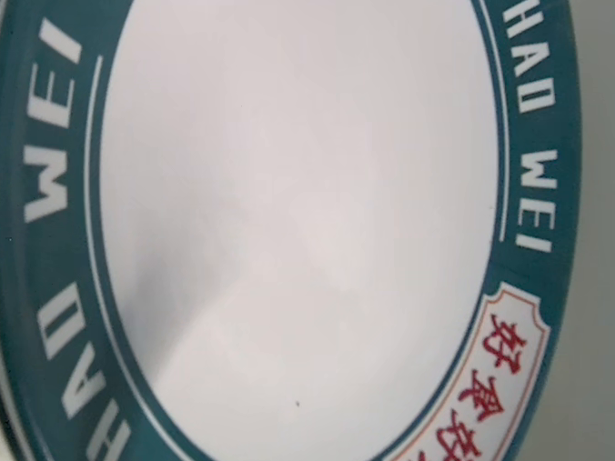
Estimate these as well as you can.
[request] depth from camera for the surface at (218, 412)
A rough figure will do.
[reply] 13 centimeters
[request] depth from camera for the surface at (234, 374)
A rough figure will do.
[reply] 13 centimeters
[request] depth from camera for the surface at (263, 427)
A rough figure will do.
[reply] 14 centimeters
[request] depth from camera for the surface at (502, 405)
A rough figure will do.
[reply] 19 centimeters
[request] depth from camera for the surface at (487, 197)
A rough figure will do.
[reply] 19 centimeters
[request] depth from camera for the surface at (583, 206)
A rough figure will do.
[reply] 22 centimeters
